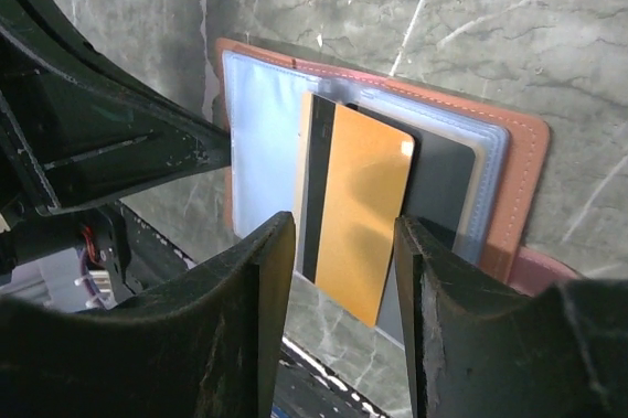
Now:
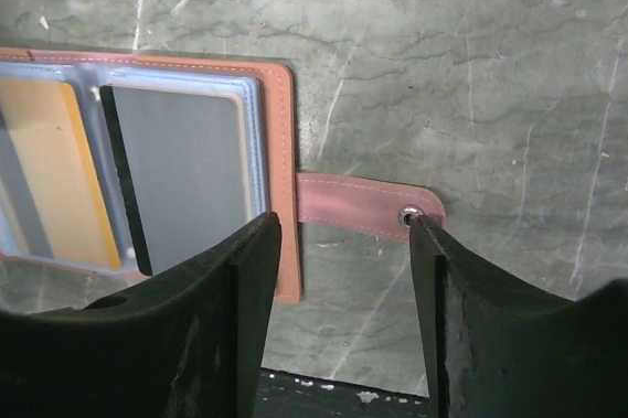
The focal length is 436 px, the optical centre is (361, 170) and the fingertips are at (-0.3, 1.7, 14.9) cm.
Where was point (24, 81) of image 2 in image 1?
[285, 85]
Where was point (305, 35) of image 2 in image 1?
[590, 92]
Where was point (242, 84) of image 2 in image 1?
[492, 133]
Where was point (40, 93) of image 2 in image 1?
[296, 99]
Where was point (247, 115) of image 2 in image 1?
[486, 168]
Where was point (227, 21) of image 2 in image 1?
[497, 61]
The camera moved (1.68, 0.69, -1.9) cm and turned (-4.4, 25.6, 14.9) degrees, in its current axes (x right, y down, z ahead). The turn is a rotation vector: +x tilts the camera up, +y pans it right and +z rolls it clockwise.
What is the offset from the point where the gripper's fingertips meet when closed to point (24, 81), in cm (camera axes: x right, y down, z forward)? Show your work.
Same point in image 1: (285, 85)
Lens distortion: small
Corrected for the turn = (285, 85) rotated by (4.4, -25.6, -14.9) degrees = (17, 84)
Disparity in x = 17 - 24 = -7 px, too small to triangulate
Depth ≈ 15.8 cm
Right of the camera ≈ -12.4 cm
Down from the camera ≈ -3.3 cm
From the fingertips = (right, down, depth) - fingertips = (-12.4, -3.3, 15.8) - (-0.3, 1.7, 14.9) = (-12.1, -5.0, 0.9) cm
Would closing now pinch that exact spot? no
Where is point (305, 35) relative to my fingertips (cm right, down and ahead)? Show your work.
Same point in image 1: (590, 92)
Lens distortion: small
Corrected for the turn = (590, 92) rotated by (4.4, -25.6, -14.9) degrees = (353, 39)
Disparity in x = 353 - 305 = 48 px
Pixels from centre = 353 - 361 = -8 px
Depth = (focal length × move right - pixels from centre × move ahead) / disparity = (436 × 1.68 - (-8) × (-1.9)) / 48 = (732.48 - 15.2) / 48 = 717.28 / 48 = 14.9 cm
Right of the camera = (x - centre x) × depth / focal length = (305 - 361) × 14.9 / 436 = -1.9 cm
Down from the camera = (y - centre y) × depth / focal length = (35 - 170) × 14.9 / 436 = -4.6 cm
From the fingertips = (right, down, depth) - fingertips = (-1.9, -4.6, 14.9) - (-0.3, 1.7, 14.9) = (-1.6, -6.3, 0.0) cm
Would closing now pinch that exact spot? no
